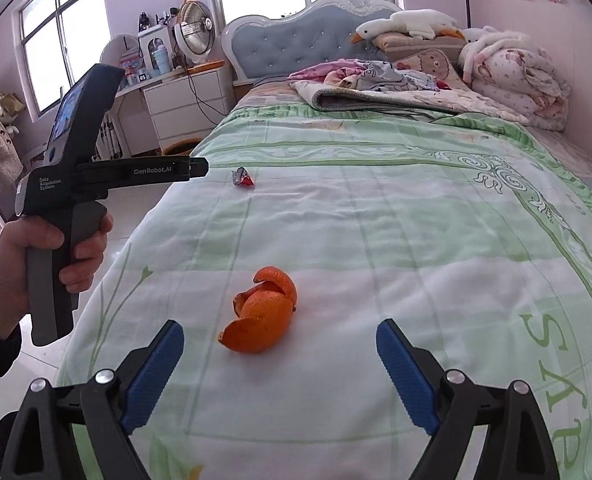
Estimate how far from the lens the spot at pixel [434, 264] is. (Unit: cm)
About 22.9 centimeters from the camera.

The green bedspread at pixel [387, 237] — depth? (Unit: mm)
Looks like 264 millimeters.

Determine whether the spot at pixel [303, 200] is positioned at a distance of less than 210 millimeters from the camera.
no

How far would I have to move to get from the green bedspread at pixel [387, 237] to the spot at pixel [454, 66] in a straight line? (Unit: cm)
About 157.4 centimeters, straight-line.

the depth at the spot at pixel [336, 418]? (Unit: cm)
Around 13.2 centimeters.

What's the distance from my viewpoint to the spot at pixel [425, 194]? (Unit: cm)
Estimated at 32.5 centimeters.

